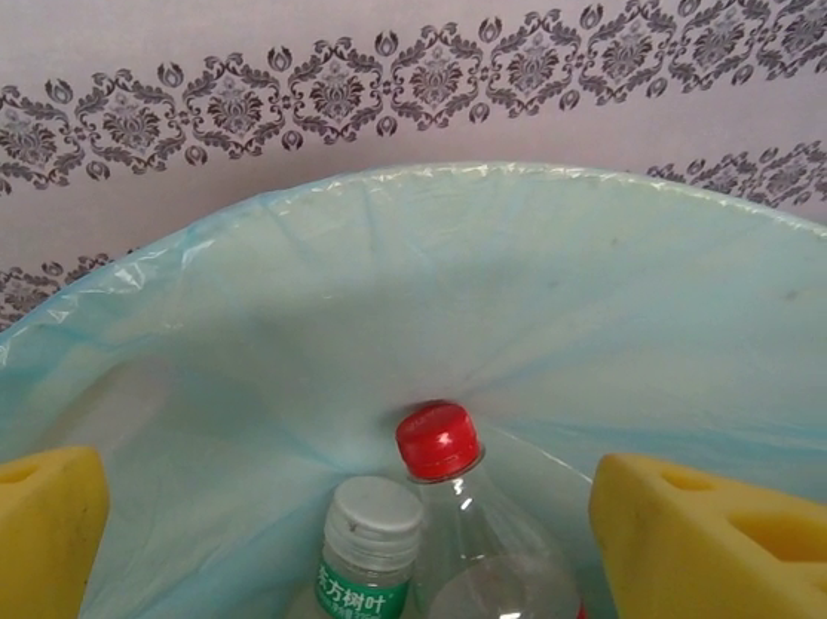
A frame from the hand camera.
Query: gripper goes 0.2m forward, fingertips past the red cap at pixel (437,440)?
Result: Yes
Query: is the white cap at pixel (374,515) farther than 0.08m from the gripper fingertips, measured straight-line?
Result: Yes
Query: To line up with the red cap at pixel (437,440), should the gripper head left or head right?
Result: Right
